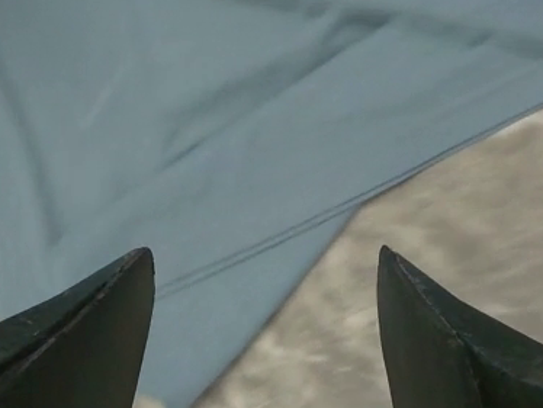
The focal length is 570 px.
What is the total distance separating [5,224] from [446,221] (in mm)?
268

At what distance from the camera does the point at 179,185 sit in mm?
340

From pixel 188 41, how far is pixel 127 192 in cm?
9.7

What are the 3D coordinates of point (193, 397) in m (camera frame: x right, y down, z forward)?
(-0.045, 0.113, 0.336)

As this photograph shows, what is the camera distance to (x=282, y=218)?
0.330 metres

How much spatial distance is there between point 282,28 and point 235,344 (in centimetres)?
18.6

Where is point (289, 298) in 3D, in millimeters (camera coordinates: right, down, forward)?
(11, 54, 331)

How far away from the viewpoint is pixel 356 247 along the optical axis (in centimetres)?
32.3

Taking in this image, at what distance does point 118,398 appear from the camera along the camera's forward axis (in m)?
0.118

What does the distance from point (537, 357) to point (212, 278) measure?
0.270m

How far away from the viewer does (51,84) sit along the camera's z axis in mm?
353

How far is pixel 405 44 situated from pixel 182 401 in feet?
0.795

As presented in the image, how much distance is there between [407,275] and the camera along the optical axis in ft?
0.395

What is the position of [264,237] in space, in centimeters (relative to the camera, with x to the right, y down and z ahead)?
(-0.4, 1.9, 33.2)

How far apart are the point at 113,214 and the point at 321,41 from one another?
0.526 ft

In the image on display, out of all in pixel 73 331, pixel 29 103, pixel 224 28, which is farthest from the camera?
pixel 29 103

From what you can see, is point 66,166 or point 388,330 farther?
point 66,166

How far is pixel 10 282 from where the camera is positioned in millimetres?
361

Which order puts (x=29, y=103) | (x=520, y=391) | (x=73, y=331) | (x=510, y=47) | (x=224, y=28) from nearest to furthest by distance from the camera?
(x=520, y=391), (x=73, y=331), (x=510, y=47), (x=224, y=28), (x=29, y=103)

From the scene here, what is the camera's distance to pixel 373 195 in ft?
1.045

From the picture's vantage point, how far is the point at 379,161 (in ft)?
1.045

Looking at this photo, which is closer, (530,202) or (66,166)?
(530,202)

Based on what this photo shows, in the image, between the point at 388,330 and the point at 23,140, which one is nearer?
the point at 388,330
